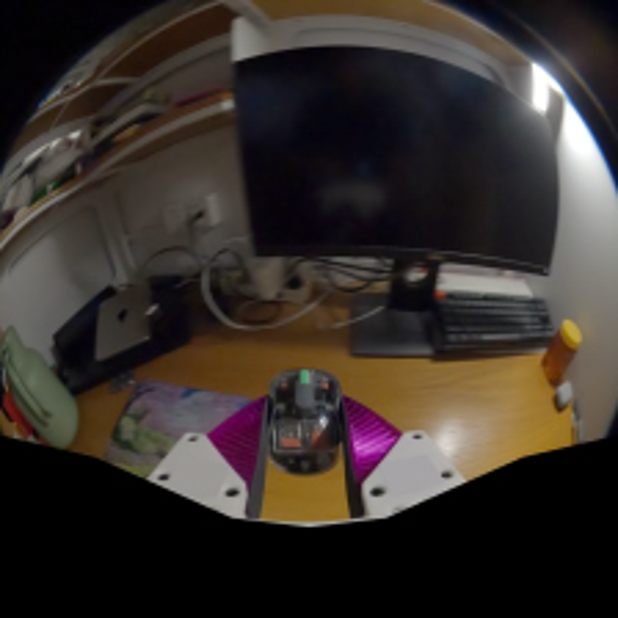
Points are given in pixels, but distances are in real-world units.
The distance separating pixel (417, 125) and pixel (166, 277) is roughly 0.773 m.
Looking through the camera, pixel (437, 307) is about 0.422 m away.
The distance between the lens and pixel (150, 139) is 0.255 m.
